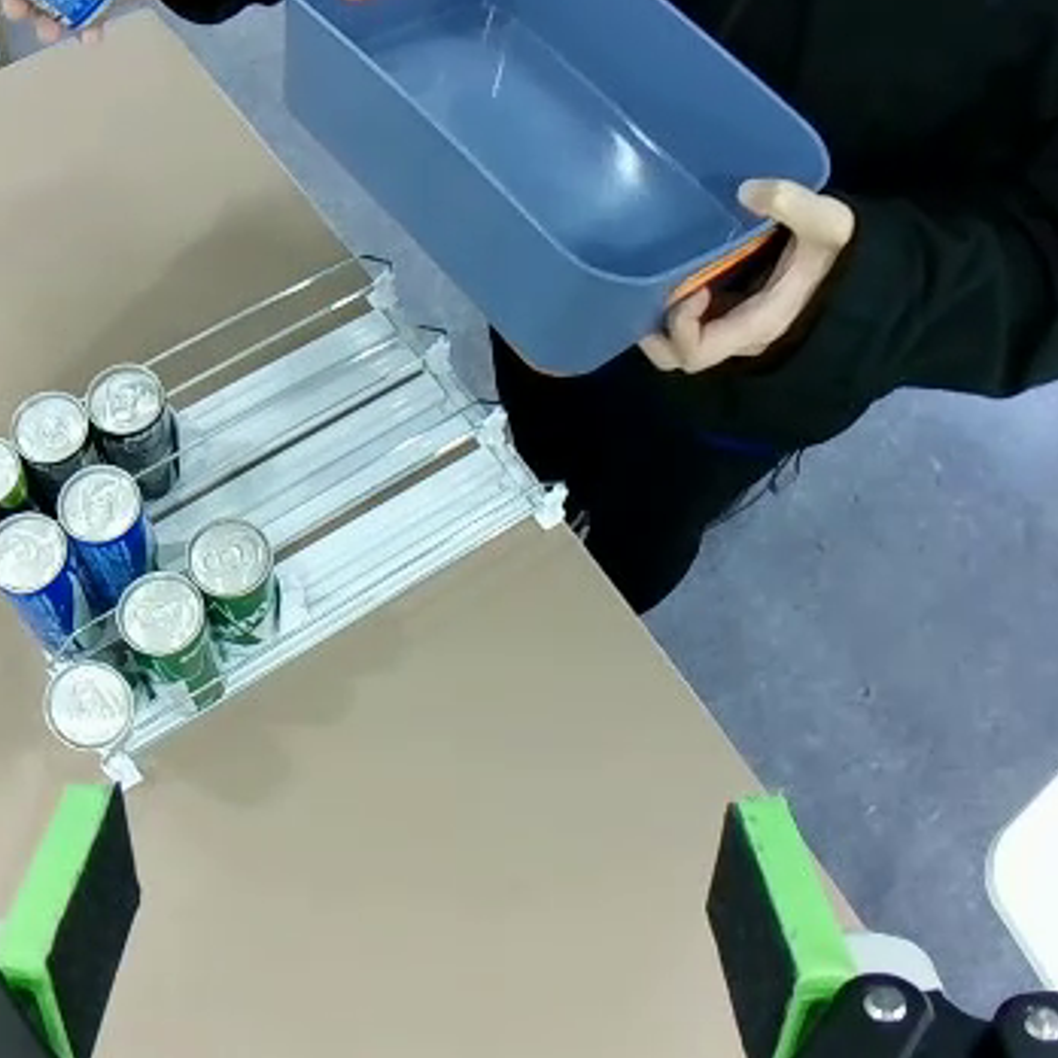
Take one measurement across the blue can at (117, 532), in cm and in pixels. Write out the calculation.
Real span ≈ 4.7 cm
Edge pixels: (75, 548), (146, 522)
Span in the image = √((146 − 75)² + (548 − 522)²) = 76 px
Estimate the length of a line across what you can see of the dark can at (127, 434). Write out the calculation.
Real span ≈ 5.4 cm
Edge pixels: (97, 445), (175, 419)
Span in the image = √((175 − 97)² + (445 − 419)²) = 82 px
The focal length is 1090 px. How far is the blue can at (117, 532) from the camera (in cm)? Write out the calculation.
Depth = focal length × real span / span in the image = 1090 × 4.7 / 76 = 67.4 cm
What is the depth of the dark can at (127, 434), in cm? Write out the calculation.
Depth = focal length × real span / span in the image = 1090 × 5.4 / 82 = 71.8 cm
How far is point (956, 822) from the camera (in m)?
1.66
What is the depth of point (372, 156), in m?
0.58
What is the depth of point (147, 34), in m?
1.00
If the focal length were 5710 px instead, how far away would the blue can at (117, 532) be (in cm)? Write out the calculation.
Depth = focal length × real span / span in the image = 5710 × 4.7 / 76 = 353.1 cm
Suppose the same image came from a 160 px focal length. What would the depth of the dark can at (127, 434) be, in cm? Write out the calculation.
Depth = focal length × real span / span in the image = 160 × 5.4 / 82 = 10.5 cm
